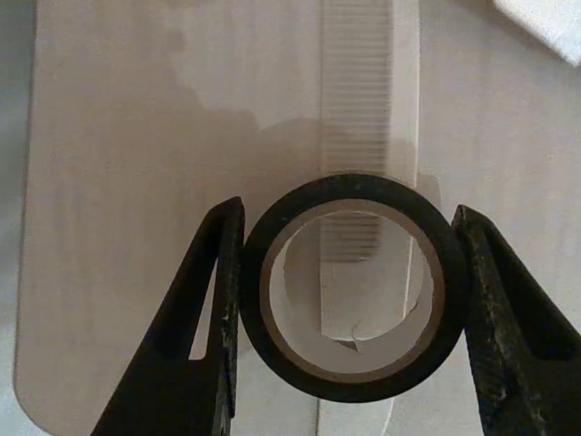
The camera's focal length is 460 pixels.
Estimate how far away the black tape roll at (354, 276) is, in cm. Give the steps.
True span ~ 5.0 cm
Edge pixels: (354, 174), (354, 402)
Apparent span = 402 - 174 = 228 px
Distance from the camera = focal length * true span / apparent span = 460 * 5.0 / 228 = 10.1 cm
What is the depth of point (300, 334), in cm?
11.3
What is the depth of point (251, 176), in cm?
13.2
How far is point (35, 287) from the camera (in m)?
0.135
